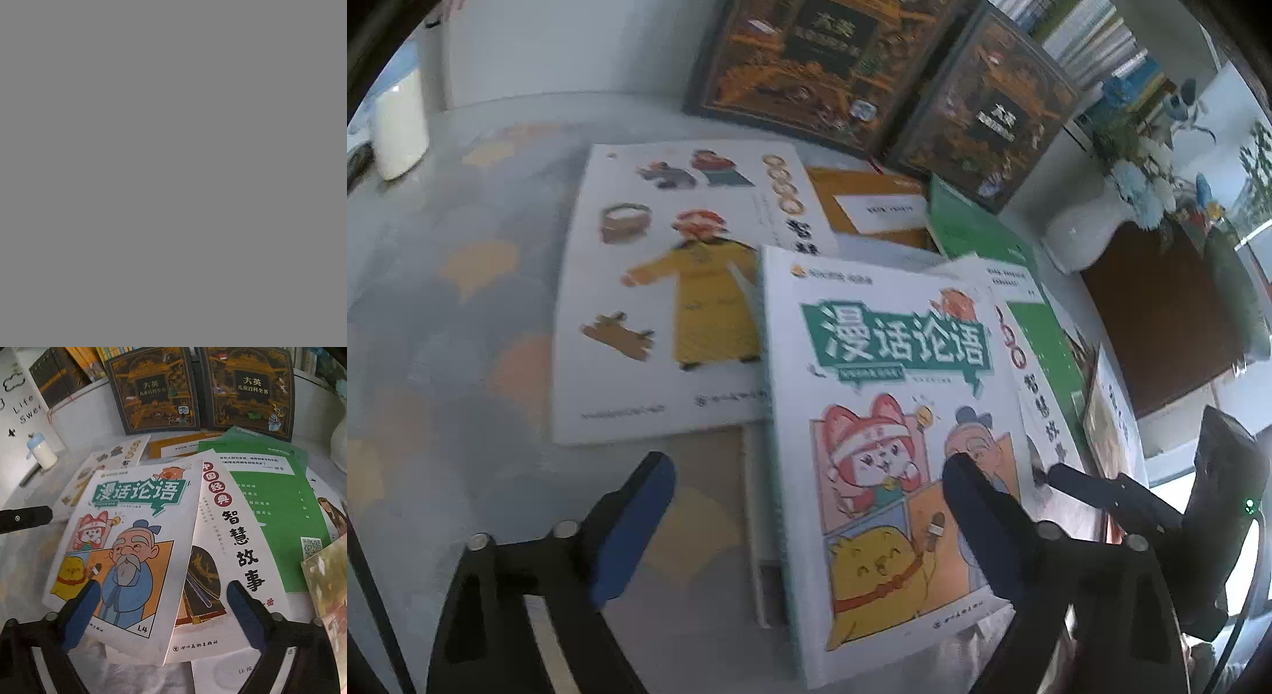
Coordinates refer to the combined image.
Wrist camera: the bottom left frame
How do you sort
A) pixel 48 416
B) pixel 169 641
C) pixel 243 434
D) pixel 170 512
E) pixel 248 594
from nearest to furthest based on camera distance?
pixel 248 594
pixel 169 641
pixel 170 512
pixel 243 434
pixel 48 416

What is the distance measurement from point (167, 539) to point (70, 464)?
394mm

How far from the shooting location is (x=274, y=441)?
242 mm

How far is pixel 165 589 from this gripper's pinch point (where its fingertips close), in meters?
0.01

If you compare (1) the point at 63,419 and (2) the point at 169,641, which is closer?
(2) the point at 169,641

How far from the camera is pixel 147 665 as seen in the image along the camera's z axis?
100 mm

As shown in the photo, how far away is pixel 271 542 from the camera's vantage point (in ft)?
0.45

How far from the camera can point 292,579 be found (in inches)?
4.45

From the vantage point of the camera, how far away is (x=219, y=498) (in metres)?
0.17

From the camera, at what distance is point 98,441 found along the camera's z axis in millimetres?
441

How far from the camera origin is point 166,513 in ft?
0.57

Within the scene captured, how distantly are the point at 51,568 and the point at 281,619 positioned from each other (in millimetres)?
245

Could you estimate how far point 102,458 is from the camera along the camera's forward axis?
32.3cm

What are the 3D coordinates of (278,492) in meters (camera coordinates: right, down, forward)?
(0.125, -0.035, 0.166)

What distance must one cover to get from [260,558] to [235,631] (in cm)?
6.5

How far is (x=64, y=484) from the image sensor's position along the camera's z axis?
1.021ft

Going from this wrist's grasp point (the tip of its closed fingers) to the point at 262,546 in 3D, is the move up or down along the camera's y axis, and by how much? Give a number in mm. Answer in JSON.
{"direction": "up", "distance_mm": 25}

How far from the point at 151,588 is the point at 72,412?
570mm

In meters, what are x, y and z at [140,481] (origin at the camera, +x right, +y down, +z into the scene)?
(-0.044, -0.053, 0.213)

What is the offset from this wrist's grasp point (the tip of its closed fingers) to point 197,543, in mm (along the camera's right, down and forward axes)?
(30, -27, 26)

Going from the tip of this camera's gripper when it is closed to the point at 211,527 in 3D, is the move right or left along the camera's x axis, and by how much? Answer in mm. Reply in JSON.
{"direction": "right", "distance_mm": 45}

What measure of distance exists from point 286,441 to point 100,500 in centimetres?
38.9

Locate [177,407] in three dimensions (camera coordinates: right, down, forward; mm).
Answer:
(13, -249, 304)

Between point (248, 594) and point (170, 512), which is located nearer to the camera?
point (248, 594)

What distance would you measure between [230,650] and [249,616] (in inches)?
2.16

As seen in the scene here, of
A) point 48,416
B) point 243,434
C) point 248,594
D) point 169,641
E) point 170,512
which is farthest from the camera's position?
point 48,416

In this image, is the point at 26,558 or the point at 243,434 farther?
the point at 243,434
